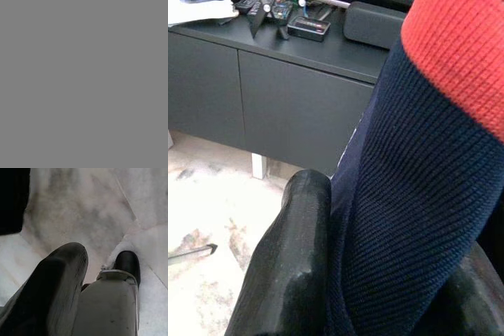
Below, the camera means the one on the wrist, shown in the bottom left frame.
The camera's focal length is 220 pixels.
What distance separates point [167, 256] from the camera? In cm, please. A rough figure will do.
59
Quick check: how far is point [94, 203] from point [167, 256]? In cm, please. A rough figure will do.
26
What distance separates point [129, 237] from the camera? In cm, please. A rough figure will do.
61
I want to know how far point [121, 261] is from the camera. In cm, please. A rough figure will do.
58
I'm checking: point [146, 180] further than 30 cm from the camera? Yes or no?
Yes.
From the camera's point of view, is point [126, 208] more than 80 cm away? Yes or no?
No.
